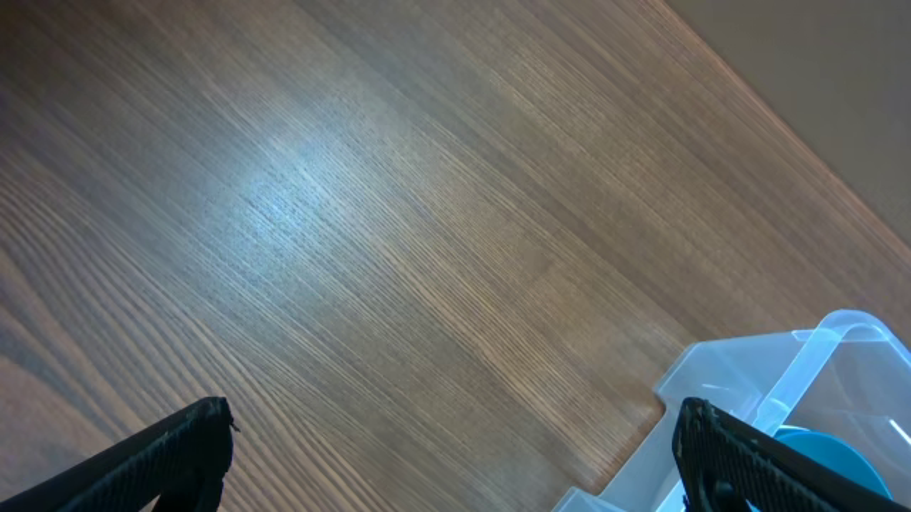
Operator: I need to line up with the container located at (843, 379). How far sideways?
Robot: right: 26 cm
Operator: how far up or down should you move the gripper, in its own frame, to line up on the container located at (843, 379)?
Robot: down: 14 cm
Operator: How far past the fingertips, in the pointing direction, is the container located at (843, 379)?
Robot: 17 cm
